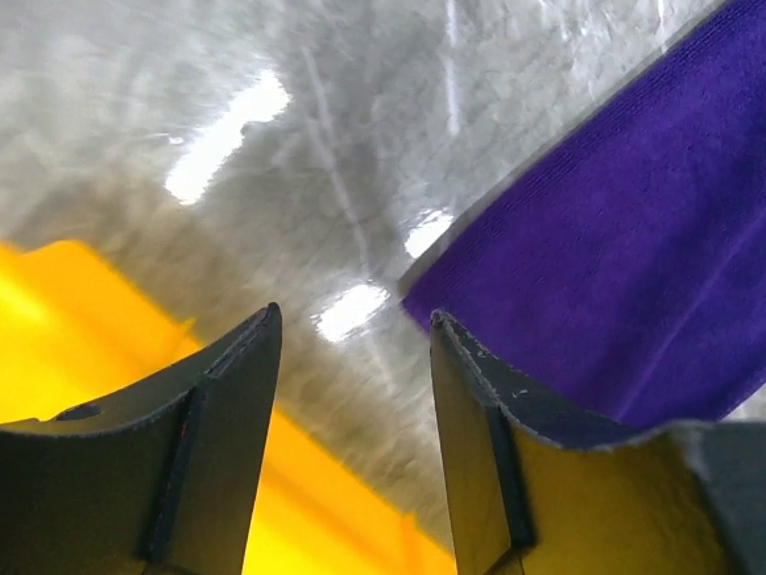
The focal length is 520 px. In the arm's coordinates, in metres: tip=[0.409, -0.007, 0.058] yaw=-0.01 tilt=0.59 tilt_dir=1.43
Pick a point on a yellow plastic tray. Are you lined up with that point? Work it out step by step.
Yellow plastic tray: at (53, 307)
Where the gripper would land: (349, 274)
Gap right in the image ≈ -0.076 m
Gap up in the image ≈ 0.012 m (measured in the arm's xy plane; from this camera angle, the point appears below the landing spot)
Image right, in the arm's axes = (cos(yaw), sin(yaw)) = (cos(-0.01), sin(-0.01)) = (1.000, -0.010)
Image up, in the arm's axes = (-sin(yaw), cos(yaw)) = (0.010, 1.000)
Move = gap right * image right + gap up * image up = -0.076 * (1.000, -0.010) + 0.012 * (0.010, 1.000) = (-0.076, 0.013) m
New position = tip + move = (0.409, -0.007) + (-0.076, 0.013) = (0.333, 0.006) m
Length of the move = sqrt((-0.076)^2 + 0.013^2) = 0.077 m
Lined up (within 0.02 m)? 0.077 >= 0.02, so no
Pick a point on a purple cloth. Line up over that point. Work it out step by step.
Purple cloth: at (630, 274)
Where the gripper would land: (349, 274)
Gap right in the image ≈ 0.110 m
Gap up in the image ≈ -0.002 m
Image right, in the arm's axes = (cos(yaw), sin(yaw)) = (cos(-0.01), sin(-0.01)) = (1.000, -0.010)
Image up, in the arm's axes = (-sin(yaw), cos(yaw)) = (0.010, 1.000)
Move = gap right * image right + gap up * image up = 0.110 * (1.000, -0.010) + (-0.002) * (0.010, 1.000) = (0.110, -0.003) m
New position = tip + move = (0.409, -0.007) + (0.110, -0.003) = (0.519, -0.010) m
Length of the move = sqrt(0.110^2 + (-0.003)^2) = 0.110 m
Lined up already (within 0.02 m)? 0.110 >= 0.02, so no
